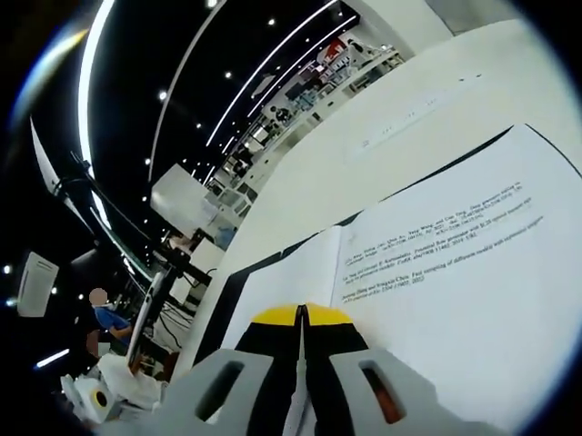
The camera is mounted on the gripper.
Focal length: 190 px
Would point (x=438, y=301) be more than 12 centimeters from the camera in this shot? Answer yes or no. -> No
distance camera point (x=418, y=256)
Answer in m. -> 0.100 meters
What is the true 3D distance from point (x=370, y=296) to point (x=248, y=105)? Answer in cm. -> 622.5 centimeters
